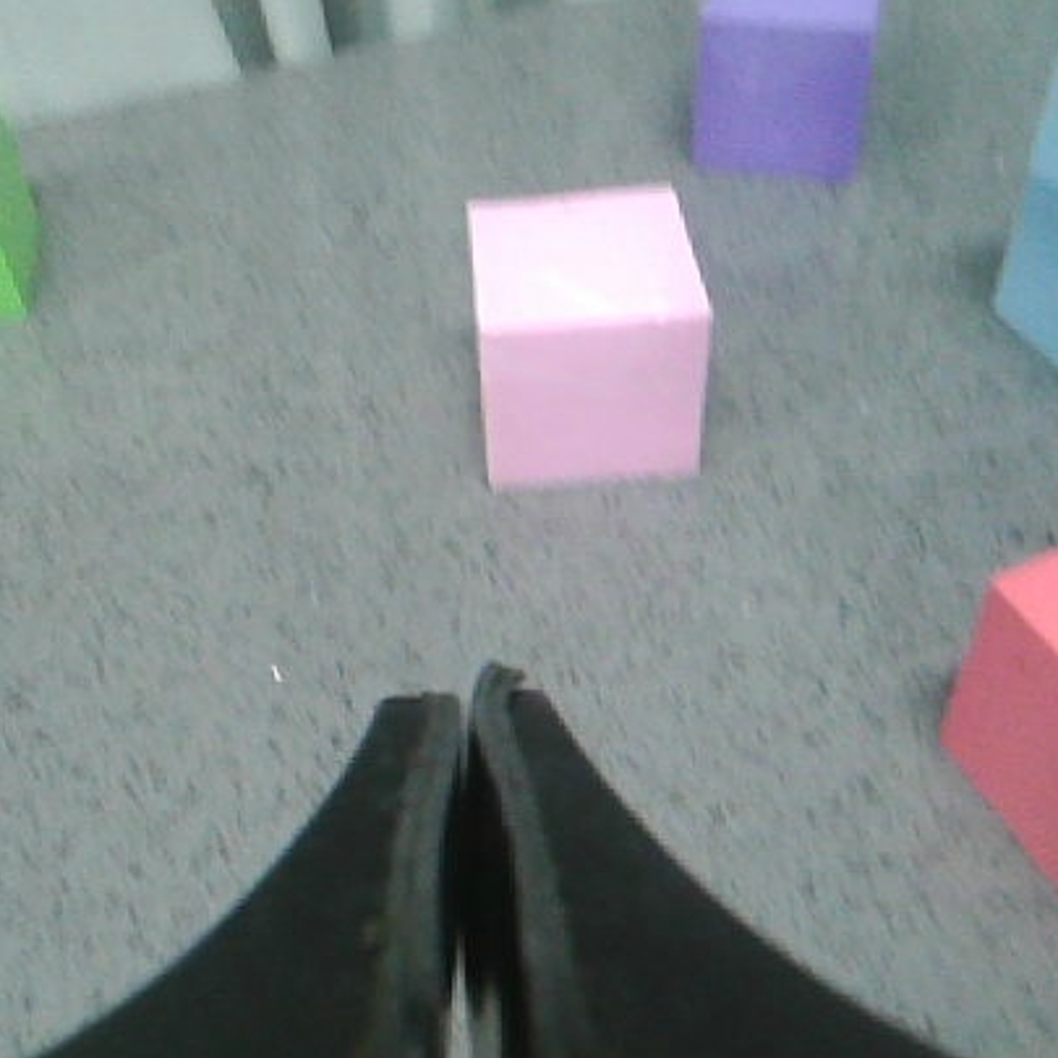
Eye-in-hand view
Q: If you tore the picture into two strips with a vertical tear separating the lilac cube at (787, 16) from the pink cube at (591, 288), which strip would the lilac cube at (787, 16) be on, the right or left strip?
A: Right
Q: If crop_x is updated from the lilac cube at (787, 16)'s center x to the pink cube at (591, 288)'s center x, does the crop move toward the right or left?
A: Left
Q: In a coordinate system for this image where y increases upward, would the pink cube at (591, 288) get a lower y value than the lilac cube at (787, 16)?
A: Yes
